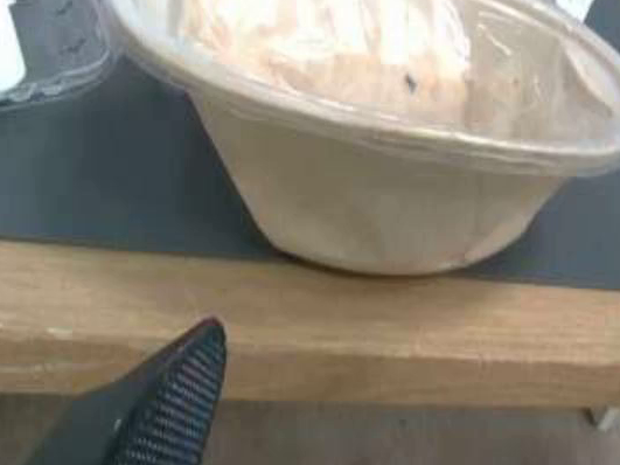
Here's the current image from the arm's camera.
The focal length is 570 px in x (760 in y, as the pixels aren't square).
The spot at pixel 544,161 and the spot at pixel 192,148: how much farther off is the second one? 10 centimeters.
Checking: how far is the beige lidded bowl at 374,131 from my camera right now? 15 centimeters.
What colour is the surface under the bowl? Dark grey
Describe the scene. A beige bowl with a clear cover sits on a dark surface with a light wooden edge, with something pale and wrapped-looking visible inside it. Part of a clear plastic container and a white object show at the upper left. A dark, textured gripper finger reaches in from the lower left.
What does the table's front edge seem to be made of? It seems to be made of light-coloured wood.
